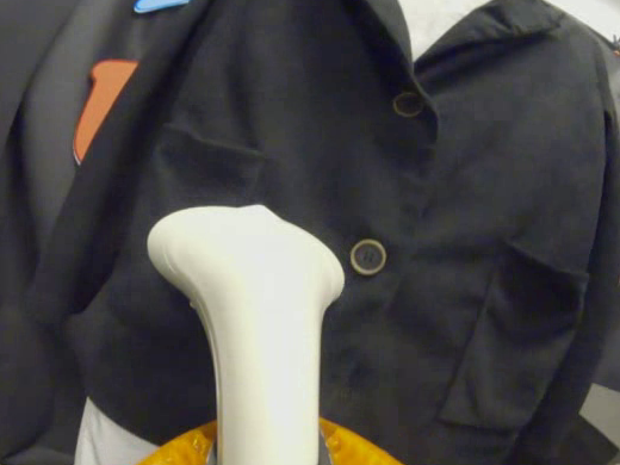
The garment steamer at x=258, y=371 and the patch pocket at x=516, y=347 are 21 centimeters apart.
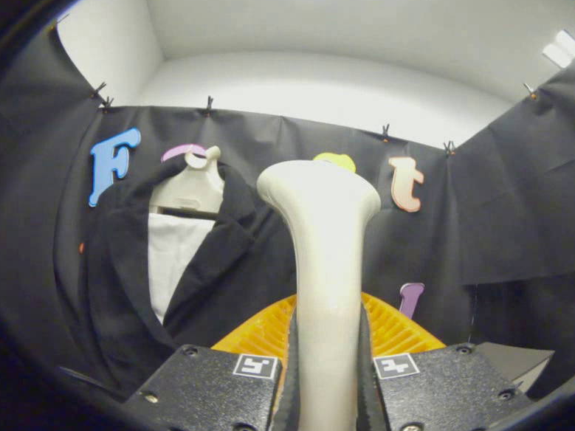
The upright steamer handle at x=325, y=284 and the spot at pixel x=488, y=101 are 223 centimeters apart.
